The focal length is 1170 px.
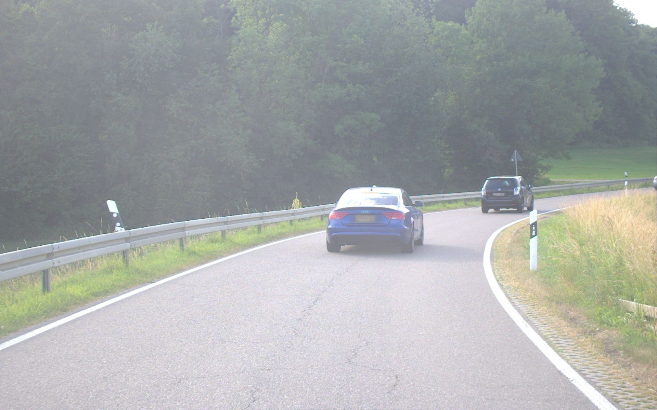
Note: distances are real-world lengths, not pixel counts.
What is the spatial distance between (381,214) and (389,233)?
421 millimetres

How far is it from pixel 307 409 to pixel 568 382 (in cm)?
236

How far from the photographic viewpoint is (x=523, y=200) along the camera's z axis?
4958 cm

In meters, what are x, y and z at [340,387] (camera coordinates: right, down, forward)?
(0.11, 1.40, 8.80)

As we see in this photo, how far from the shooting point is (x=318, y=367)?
976 cm

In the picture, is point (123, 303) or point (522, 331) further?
point (123, 303)

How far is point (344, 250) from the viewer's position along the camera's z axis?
78.7 ft

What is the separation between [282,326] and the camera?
40.5ft

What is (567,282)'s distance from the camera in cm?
1672

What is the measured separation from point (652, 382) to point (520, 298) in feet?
20.7

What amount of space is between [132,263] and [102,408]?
36.9 feet

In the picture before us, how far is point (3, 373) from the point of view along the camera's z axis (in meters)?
9.20

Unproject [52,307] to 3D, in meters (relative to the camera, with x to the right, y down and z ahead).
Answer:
(-3.17, 1.23, 13.58)

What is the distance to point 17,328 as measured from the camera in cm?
1200

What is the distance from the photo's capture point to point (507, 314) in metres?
13.7

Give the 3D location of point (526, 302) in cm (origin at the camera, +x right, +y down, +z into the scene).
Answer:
(257, 130, 1506)

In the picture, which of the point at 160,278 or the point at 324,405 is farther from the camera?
the point at 160,278

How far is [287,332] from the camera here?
39.0 feet

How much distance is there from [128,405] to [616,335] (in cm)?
587

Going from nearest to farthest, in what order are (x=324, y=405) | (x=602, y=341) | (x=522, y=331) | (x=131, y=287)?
(x=324, y=405)
(x=602, y=341)
(x=522, y=331)
(x=131, y=287)

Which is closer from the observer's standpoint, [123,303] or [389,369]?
[389,369]

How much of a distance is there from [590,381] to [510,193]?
40744 mm

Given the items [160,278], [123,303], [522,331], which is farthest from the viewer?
[160,278]
